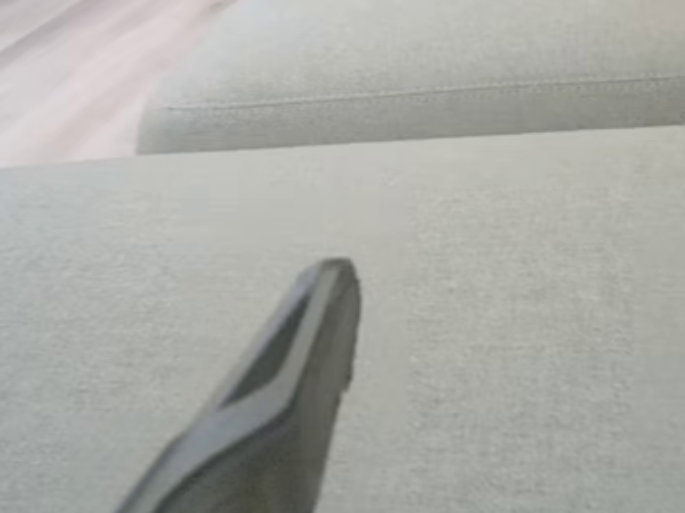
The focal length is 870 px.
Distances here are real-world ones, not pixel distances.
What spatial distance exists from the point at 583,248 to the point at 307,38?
45.9 cm

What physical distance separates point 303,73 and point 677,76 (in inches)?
11.95

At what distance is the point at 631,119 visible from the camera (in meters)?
0.640

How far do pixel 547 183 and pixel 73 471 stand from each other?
0.805ft

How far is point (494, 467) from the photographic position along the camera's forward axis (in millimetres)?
283

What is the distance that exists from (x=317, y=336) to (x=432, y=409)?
0.730 ft

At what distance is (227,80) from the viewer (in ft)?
2.483

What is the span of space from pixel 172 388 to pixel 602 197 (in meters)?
0.209

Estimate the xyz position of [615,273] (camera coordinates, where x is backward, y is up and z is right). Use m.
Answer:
(-0.349, -0.007, 0.112)

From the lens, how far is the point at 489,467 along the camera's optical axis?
11.17 inches

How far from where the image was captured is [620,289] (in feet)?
1.111

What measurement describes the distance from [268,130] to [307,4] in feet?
0.551

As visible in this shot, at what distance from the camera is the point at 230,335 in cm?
37.5

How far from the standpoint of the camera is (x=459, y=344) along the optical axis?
13.22 inches

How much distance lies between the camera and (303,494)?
8.8 centimetres

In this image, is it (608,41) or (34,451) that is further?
(608,41)

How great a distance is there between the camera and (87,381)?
373mm

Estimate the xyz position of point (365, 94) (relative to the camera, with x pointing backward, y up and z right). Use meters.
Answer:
(-0.700, 0.129, 0.019)

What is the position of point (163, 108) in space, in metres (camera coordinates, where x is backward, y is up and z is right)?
(-0.764, 0.124, -0.145)
